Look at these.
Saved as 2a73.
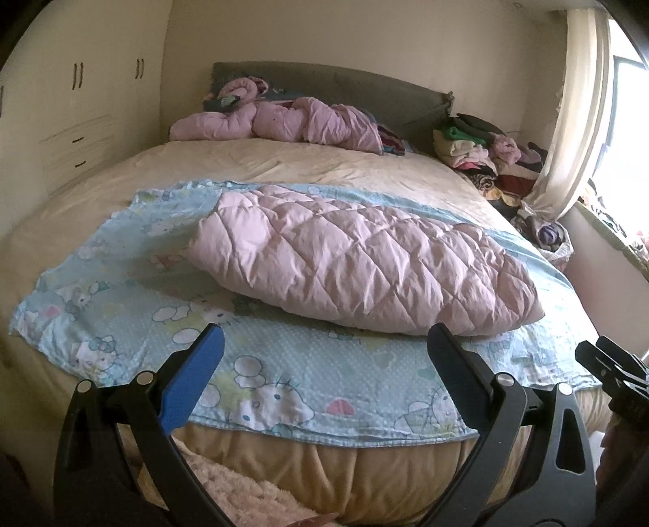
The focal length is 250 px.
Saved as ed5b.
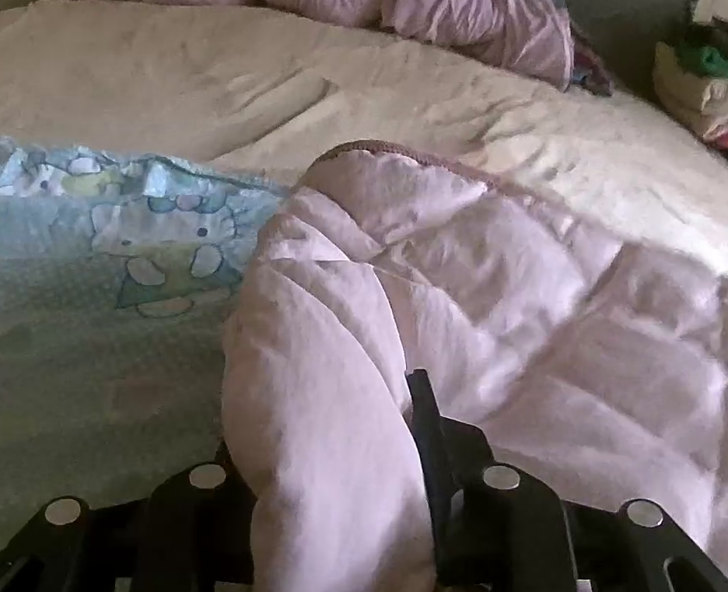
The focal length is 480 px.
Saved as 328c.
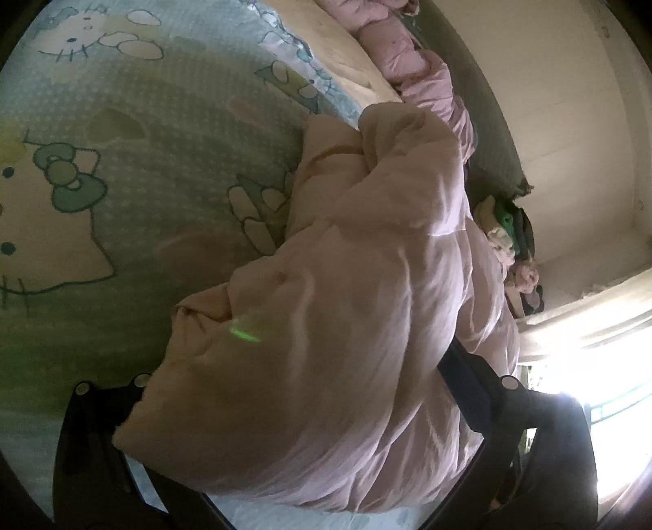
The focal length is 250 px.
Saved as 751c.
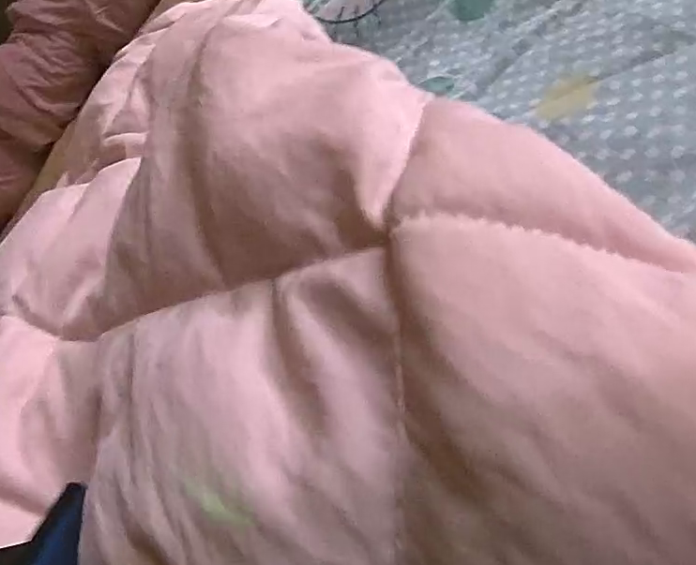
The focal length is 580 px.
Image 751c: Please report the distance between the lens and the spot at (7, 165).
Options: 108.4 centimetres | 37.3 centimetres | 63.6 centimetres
108.4 centimetres

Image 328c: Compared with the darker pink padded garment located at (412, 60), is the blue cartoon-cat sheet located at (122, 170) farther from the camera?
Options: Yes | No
No

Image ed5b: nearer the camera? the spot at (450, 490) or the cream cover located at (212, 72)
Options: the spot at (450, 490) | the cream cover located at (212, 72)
the spot at (450, 490)

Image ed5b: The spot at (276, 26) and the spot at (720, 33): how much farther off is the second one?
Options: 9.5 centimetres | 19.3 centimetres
19.3 centimetres

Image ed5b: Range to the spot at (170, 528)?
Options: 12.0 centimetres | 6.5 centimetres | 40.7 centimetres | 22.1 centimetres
6.5 centimetres

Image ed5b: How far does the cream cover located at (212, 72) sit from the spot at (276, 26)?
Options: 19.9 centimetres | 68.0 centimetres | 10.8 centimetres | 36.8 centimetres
36.8 centimetres

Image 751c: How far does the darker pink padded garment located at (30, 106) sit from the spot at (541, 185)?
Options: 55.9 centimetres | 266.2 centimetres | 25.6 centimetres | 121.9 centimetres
121.9 centimetres

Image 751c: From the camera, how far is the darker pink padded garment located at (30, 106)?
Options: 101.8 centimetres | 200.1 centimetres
101.8 centimetres

